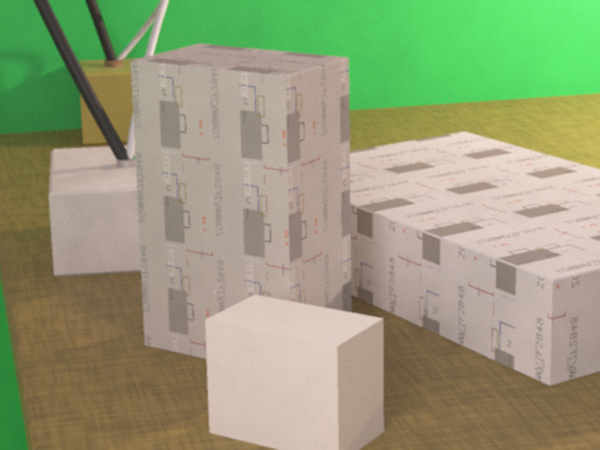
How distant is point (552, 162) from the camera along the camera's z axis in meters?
1.01

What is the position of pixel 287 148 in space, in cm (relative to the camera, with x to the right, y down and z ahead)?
(-0.6, -3.8, 77.9)

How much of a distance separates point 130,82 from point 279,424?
65.3 centimetres

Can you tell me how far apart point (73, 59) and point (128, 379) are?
28.0 centimetres

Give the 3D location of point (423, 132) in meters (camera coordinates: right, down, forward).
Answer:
(0.107, -0.080, 1.361)

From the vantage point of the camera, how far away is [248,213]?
802 mm

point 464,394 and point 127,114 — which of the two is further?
point 127,114

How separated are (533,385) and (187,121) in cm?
22.3

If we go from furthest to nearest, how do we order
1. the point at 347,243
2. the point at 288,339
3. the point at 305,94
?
the point at 347,243, the point at 305,94, the point at 288,339

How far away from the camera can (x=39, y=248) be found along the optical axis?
104.7 centimetres

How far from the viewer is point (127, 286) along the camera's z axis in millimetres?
966

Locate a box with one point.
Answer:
[239,185]

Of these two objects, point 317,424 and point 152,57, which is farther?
point 152,57

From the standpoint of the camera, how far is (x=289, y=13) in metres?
1.42

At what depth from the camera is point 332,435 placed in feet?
2.33

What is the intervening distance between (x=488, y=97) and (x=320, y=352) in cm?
82.1

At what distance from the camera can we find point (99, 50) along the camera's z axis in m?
1.39

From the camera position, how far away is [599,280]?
2.619 ft
